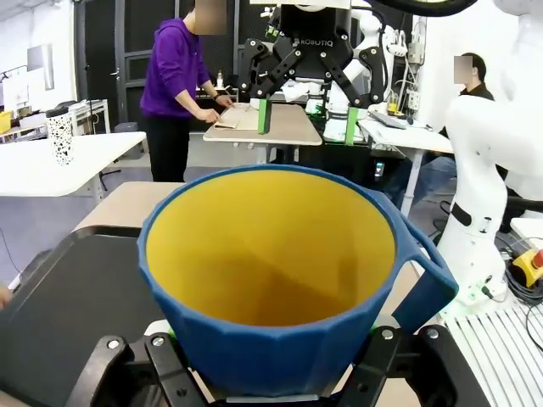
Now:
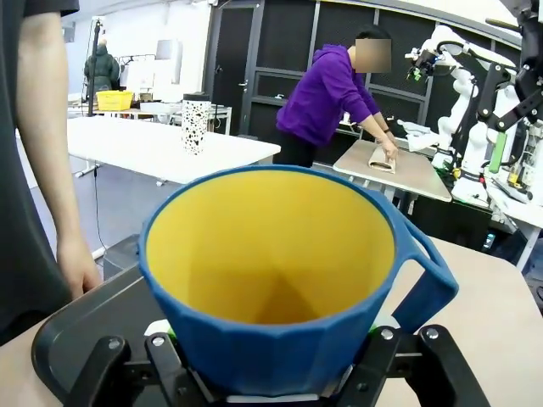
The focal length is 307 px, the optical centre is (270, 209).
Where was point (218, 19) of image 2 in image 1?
[82, 14]
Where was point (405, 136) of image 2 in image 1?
[281, 89]
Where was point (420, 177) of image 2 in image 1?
[293, 128]
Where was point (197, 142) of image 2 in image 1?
[66, 153]
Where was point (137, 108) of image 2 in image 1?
[18, 125]
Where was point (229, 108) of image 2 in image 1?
[104, 101]
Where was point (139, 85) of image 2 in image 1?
[15, 101]
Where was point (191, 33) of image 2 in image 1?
[57, 34]
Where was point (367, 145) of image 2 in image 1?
[239, 107]
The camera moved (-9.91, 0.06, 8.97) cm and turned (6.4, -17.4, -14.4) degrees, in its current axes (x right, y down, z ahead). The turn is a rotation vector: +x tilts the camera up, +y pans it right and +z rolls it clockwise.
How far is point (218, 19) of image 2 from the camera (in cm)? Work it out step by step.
Same point in image 1: (82, 14)
Lens distortion: too large to triangulate
Depth ≈ 426.4 cm
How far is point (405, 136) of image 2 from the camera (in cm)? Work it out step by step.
Same point in image 1: (281, 89)
Lens distortion: too large to triangulate
Depth ≈ 325.6 cm
